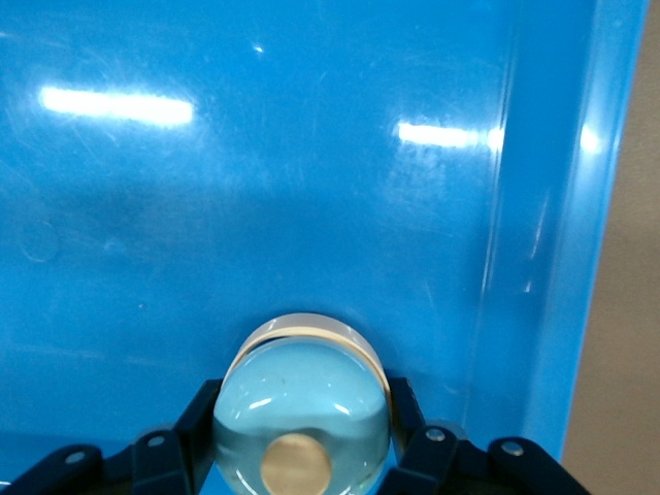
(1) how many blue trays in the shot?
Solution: There is one blue tray.
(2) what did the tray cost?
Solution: I can't tell the tray's price from a photo.
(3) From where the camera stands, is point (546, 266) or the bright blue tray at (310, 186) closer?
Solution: point (546, 266)
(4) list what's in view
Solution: A bright blue tray, a shiny light blue domed object with a beige rim and round beige centre, black gripper fingers with screws, and a brown surface at the right.
